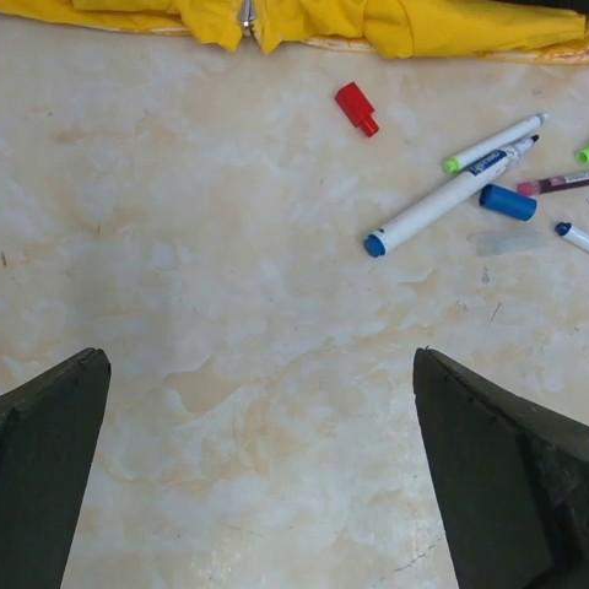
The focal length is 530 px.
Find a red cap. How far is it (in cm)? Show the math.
Pixel: (356, 107)
Edge pixels: (342, 88), (376, 133)
Size in pixels = √((376 − 342)² + (133 − 88)²) = 56 px
True size ≈ 3.5 cm
Depth = focal length × true size ÷ size in pixels = 530 × 3.5 ÷ 56 = 33.1 cm
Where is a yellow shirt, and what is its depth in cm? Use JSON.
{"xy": [486, 30], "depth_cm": 32.1}
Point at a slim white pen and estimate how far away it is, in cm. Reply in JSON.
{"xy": [573, 233], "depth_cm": 33.4}
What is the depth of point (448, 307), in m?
0.326
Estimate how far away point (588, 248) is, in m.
0.336
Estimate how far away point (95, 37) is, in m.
0.327
